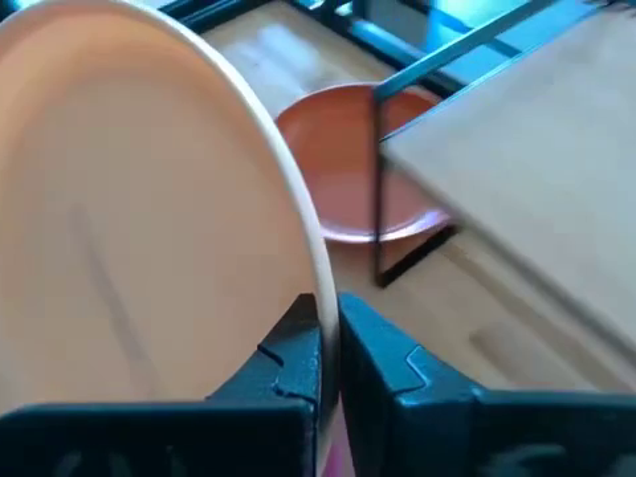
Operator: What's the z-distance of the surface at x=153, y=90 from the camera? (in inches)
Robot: 5.1 inches
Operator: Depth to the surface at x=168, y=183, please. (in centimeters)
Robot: 13.6 centimeters
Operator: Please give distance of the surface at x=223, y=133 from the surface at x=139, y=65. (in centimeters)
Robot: 3.8 centimeters
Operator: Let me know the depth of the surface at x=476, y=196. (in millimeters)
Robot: 215 millimeters
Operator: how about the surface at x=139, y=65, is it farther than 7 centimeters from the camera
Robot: Yes
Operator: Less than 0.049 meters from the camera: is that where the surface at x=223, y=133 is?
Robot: No
